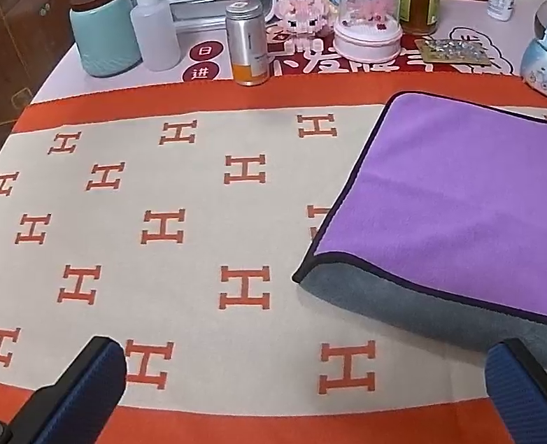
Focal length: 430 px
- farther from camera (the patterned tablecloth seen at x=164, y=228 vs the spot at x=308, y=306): the patterned tablecloth seen at x=164, y=228
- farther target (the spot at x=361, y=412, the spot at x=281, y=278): the spot at x=281, y=278
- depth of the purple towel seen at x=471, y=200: 423 mm
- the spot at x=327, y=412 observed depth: 318 mm
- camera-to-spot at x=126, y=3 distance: 575 mm
